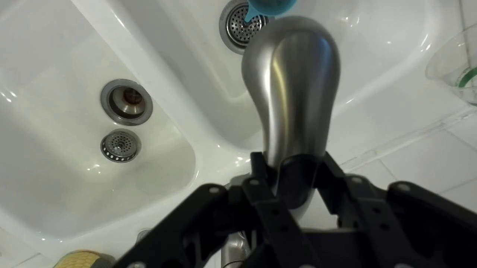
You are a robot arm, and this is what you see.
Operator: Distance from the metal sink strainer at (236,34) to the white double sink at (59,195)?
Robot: 51.5 centimetres
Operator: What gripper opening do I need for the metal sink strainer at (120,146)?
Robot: 8.6 centimetres
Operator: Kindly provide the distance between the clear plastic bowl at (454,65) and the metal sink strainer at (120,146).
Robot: 65.7 centimetres
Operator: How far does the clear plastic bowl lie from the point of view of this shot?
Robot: 39.8 centimetres
